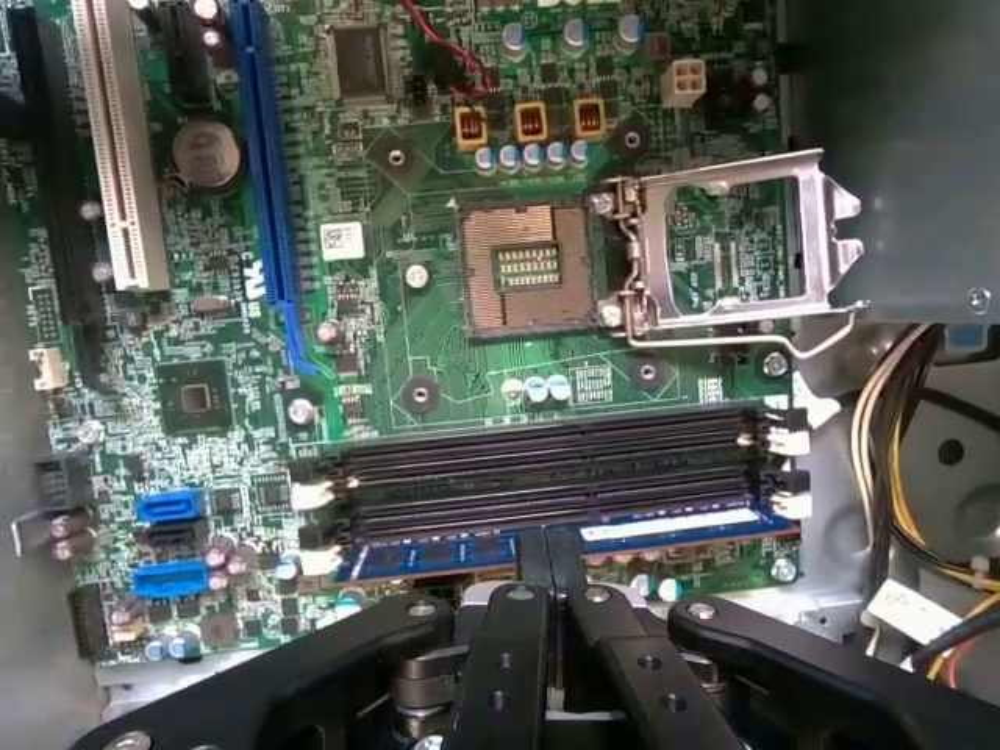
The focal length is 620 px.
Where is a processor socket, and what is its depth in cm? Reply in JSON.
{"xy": [530, 266], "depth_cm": 19.8}
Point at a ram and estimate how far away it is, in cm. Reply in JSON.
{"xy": [430, 553], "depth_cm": 18.5}
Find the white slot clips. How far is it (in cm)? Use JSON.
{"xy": [789, 503], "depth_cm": 19.4}
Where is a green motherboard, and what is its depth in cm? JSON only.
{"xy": [392, 392], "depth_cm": 20.1}
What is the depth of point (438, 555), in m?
0.185
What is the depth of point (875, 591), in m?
0.214
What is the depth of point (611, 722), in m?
0.082
